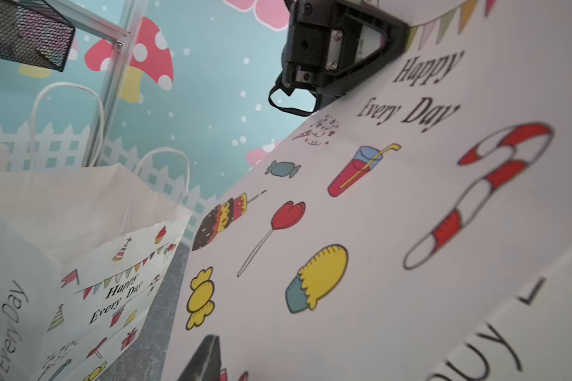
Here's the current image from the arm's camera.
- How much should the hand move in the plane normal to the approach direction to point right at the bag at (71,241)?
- It's 29.1 cm to the left and 13.9 cm down.
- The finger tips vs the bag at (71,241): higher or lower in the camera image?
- In the camera image, the finger tips appear lower than the bag at (71,241).
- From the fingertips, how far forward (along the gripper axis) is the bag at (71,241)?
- 26.5 cm or so.
